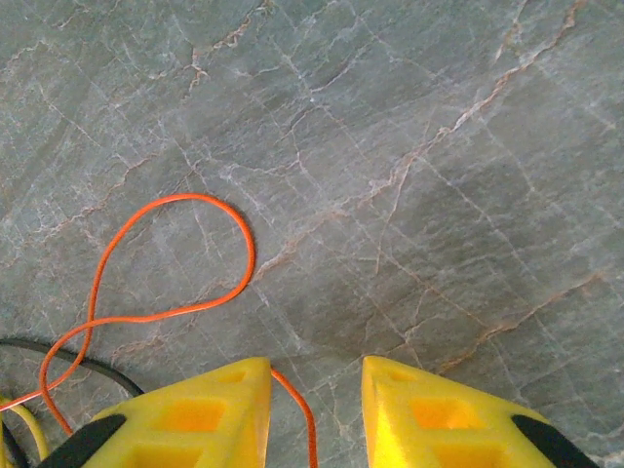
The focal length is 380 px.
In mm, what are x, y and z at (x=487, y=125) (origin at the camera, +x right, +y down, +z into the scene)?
(42, -26, 93)

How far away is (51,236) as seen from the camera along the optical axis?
0.151 metres

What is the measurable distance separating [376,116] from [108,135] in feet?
0.320

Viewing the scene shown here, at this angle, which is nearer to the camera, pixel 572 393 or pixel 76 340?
pixel 572 393

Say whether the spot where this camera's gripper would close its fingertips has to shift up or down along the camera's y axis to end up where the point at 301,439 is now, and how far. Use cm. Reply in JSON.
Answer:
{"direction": "down", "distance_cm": 2.9}

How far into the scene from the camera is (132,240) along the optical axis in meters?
0.136

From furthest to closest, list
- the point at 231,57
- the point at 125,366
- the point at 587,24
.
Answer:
the point at 125,366 → the point at 231,57 → the point at 587,24

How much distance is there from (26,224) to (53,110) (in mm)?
48

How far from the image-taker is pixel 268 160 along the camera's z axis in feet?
0.376

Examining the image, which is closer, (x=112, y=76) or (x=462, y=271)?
(x=462, y=271)

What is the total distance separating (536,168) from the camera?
0.295 feet

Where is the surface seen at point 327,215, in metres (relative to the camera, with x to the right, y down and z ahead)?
(0.003, -0.004, 0.109)

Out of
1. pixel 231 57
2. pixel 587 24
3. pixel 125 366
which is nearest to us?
pixel 587 24

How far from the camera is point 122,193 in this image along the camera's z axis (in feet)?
0.447

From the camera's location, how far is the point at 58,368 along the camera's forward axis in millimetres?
155

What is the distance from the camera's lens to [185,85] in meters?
0.123

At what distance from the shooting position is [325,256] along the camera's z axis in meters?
0.110

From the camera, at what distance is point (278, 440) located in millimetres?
120

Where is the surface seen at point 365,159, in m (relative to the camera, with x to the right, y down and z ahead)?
(0.013, -0.020, 0.104)

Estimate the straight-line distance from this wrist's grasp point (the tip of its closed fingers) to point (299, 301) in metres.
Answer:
0.026

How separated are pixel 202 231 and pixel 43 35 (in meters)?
0.103

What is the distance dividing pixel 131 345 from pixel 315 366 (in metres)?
0.073

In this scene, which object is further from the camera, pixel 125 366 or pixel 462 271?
pixel 125 366

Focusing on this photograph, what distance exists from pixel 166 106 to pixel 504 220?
0.109 m

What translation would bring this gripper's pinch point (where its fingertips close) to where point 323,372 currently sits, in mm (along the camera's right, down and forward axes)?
(2, 7, 19)

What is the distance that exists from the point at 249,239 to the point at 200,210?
2.1cm

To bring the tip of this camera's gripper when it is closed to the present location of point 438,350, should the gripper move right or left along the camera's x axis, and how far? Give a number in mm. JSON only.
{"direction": "right", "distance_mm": 32}
